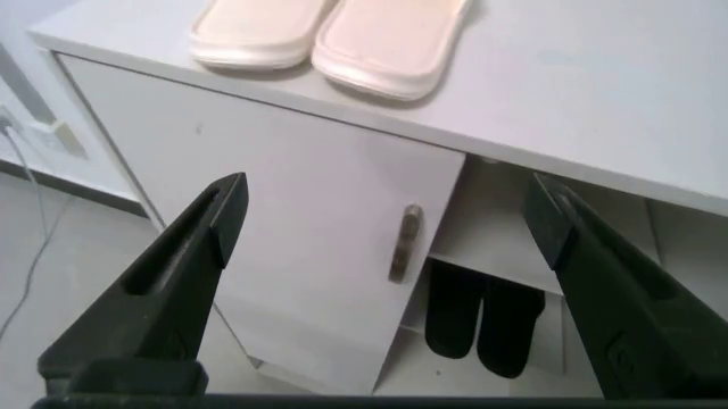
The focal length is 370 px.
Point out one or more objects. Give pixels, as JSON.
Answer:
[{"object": "shelf", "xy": [499, 245]}, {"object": "metal handle", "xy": [400, 243]}]

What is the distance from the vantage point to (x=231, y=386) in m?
0.735
